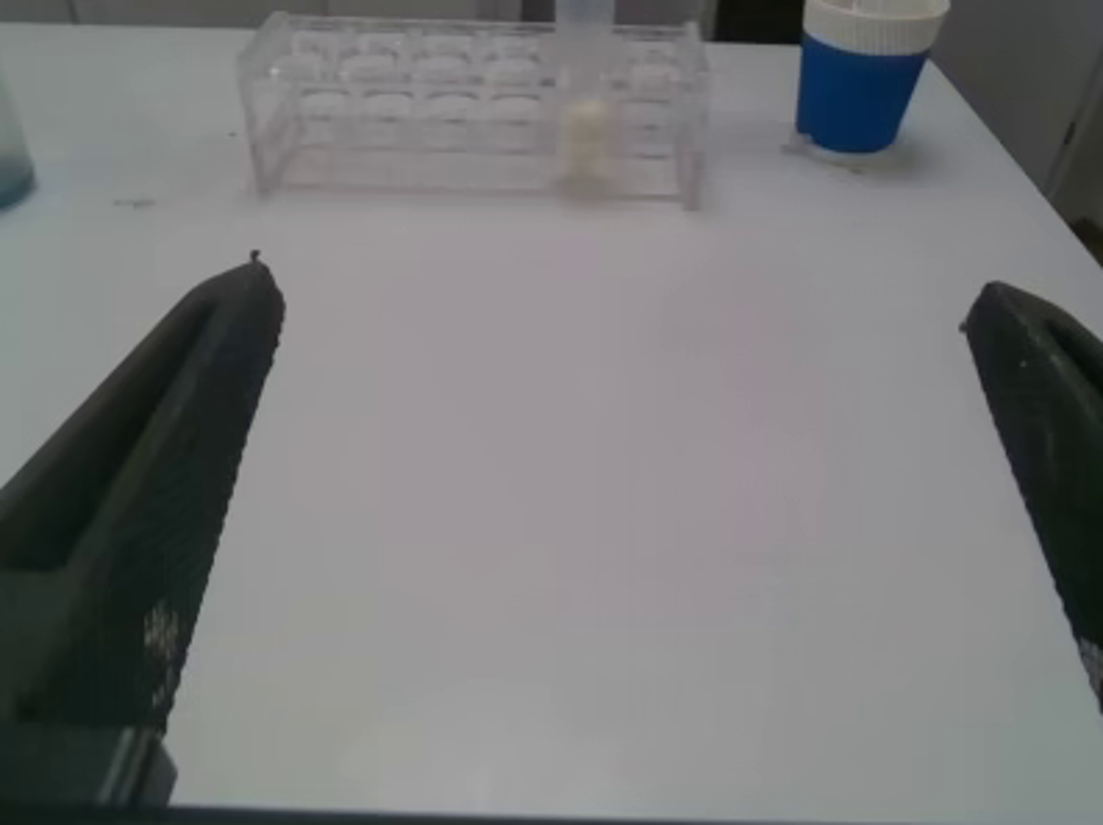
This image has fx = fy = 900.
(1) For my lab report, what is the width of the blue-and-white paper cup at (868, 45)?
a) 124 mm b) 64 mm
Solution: b
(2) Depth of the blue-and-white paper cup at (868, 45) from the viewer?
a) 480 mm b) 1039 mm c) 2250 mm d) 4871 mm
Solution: a
